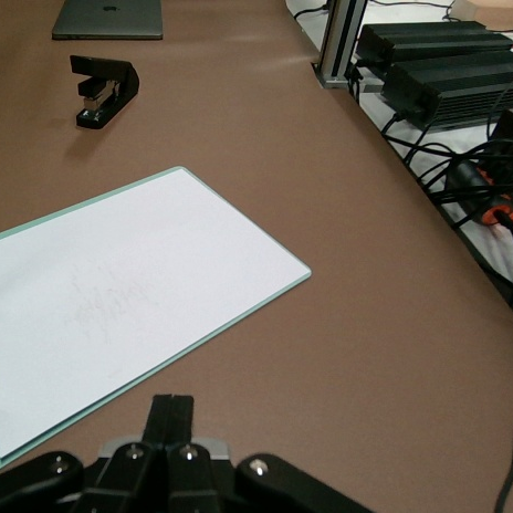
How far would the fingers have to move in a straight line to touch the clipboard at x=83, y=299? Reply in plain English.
Straight-line range from the fingertips to the clipboard at x=83, y=299: 23.2 centimeters.

